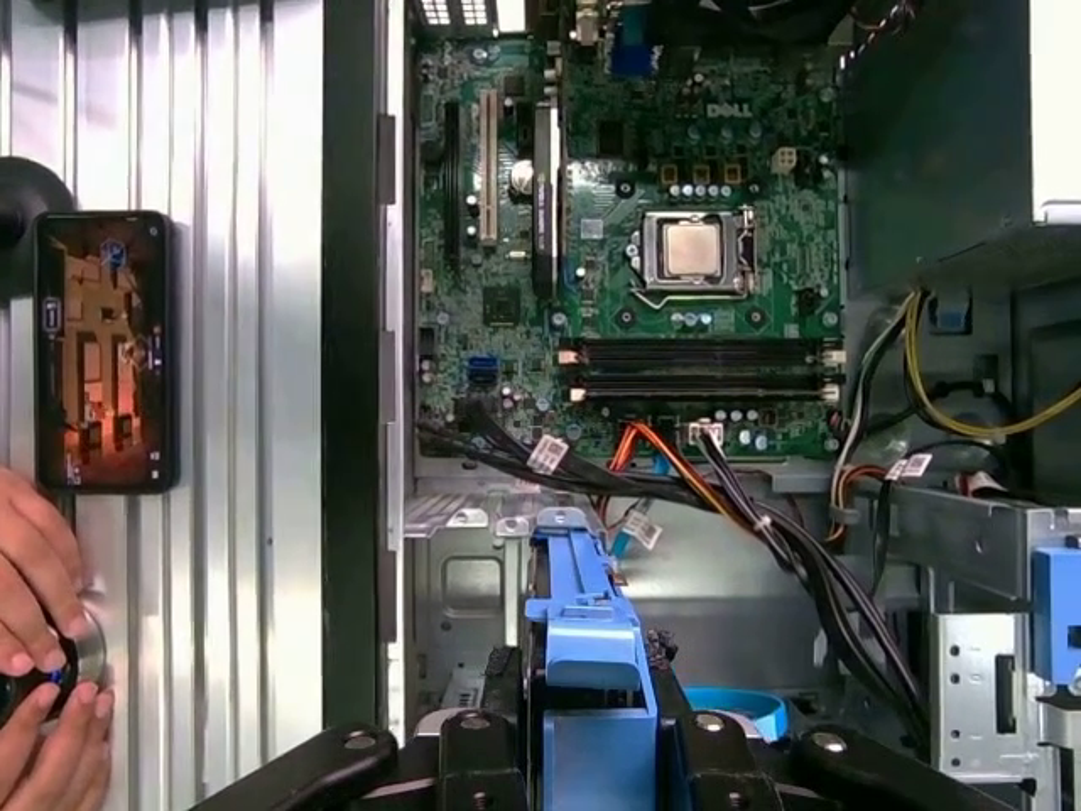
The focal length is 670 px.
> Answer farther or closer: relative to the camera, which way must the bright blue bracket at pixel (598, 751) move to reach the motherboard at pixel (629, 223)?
Farther.
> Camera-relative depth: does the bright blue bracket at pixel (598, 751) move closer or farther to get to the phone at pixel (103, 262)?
Farther.
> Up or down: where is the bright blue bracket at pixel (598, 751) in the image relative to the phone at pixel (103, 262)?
Down.
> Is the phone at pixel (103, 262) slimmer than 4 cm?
No.
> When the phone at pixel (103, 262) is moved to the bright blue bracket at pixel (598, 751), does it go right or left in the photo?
Right.
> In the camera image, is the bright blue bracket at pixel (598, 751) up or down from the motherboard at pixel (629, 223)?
Down.
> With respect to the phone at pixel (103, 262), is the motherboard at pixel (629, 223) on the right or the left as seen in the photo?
Right.
